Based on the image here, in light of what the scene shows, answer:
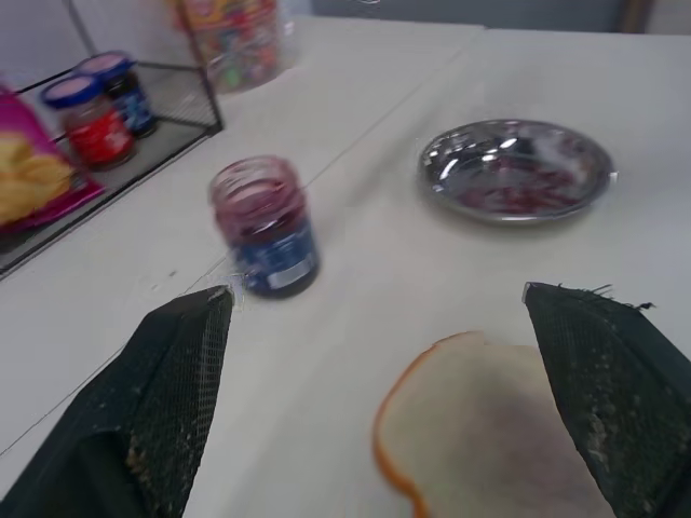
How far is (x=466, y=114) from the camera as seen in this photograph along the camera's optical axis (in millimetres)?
442

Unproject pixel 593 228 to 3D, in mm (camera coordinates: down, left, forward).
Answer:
(-23, -174, 298)

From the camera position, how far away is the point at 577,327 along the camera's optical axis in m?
0.079

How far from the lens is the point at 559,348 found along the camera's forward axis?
0.085 meters

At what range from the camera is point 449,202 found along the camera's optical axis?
1.018ft

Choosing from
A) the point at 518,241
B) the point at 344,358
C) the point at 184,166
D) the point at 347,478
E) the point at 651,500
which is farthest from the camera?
the point at 184,166

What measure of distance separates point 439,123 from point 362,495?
0.359m

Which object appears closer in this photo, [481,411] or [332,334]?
[481,411]

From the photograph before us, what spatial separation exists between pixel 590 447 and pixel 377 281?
0.214 metres

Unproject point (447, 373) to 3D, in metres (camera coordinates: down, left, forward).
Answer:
(0.059, -0.053, 0.221)

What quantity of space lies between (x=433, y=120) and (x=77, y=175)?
0.350 metres

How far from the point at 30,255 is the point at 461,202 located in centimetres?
35.9

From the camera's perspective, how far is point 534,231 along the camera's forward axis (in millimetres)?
302

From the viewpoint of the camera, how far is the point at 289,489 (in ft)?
0.654

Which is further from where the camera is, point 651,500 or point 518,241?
point 518,241

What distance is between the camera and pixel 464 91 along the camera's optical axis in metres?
0.486

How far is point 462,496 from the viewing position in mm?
180

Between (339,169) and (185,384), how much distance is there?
0.344 metres

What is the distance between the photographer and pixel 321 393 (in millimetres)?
234

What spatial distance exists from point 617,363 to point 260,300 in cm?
24.4

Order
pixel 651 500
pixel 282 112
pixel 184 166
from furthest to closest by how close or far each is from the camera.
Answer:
pixel 282 112 > pixel 184 166 > pixel 651 500

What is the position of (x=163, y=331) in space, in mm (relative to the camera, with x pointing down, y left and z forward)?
(12, 30, 72)
